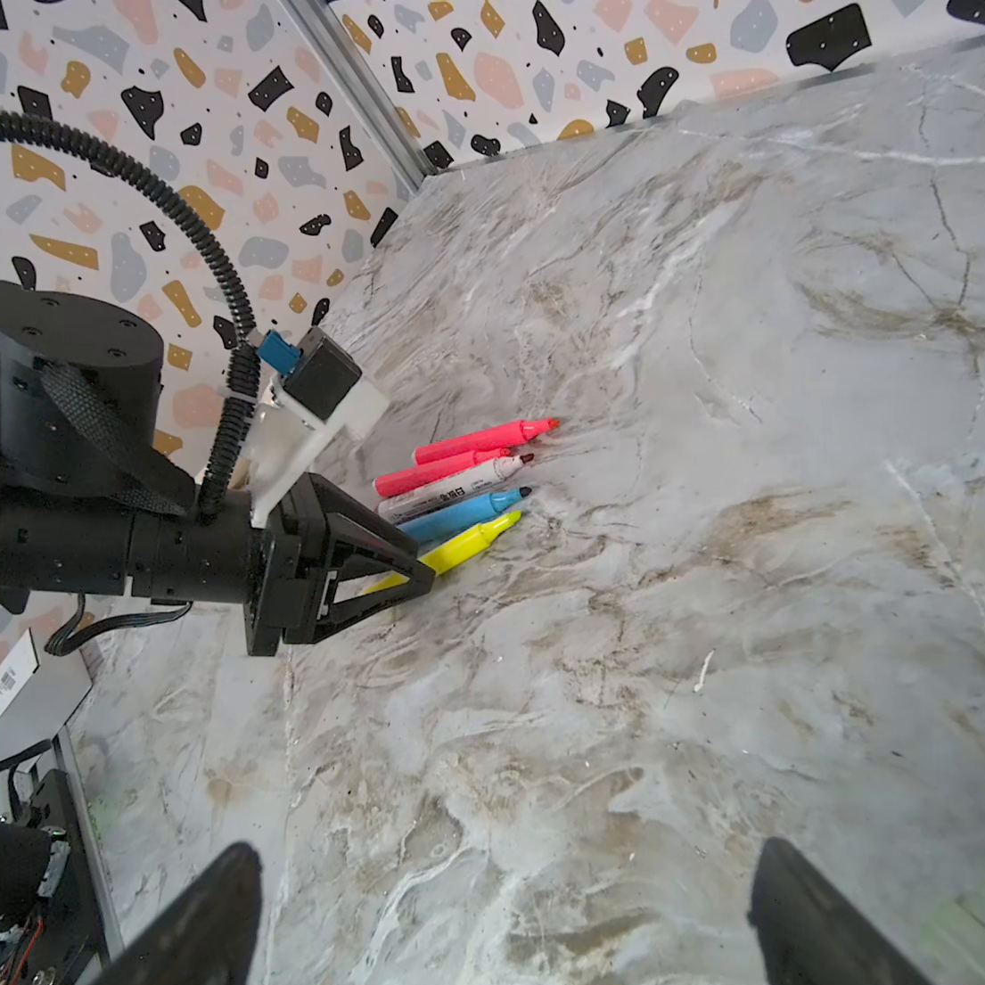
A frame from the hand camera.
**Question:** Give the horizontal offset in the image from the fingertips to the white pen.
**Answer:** 2.0 cm to the left

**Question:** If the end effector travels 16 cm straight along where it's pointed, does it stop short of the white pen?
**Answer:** Yes

